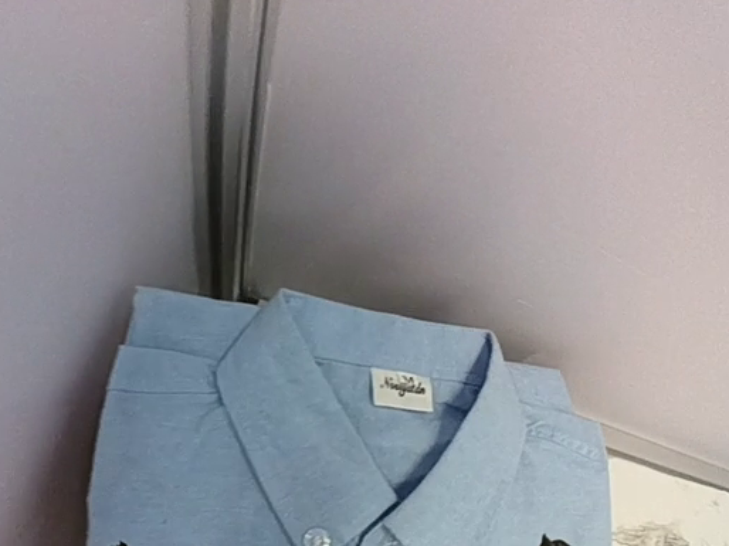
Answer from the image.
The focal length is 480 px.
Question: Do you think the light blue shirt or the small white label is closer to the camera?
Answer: the light blue shirt

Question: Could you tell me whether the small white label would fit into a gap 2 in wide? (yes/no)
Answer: yes

